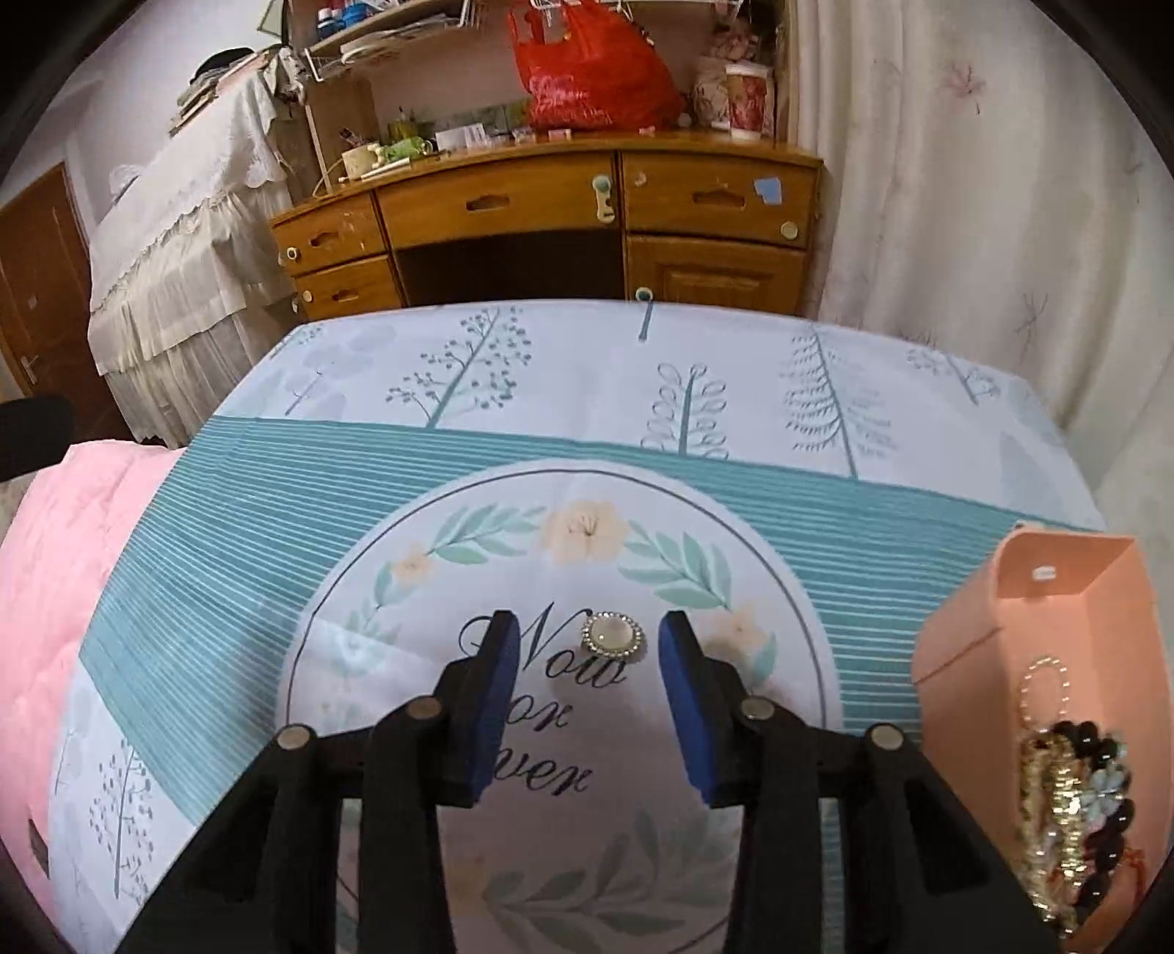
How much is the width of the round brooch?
2.1 centimeters.
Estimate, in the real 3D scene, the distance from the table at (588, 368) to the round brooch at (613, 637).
15.3 centimeters.
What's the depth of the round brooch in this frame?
14.4 centimeters.
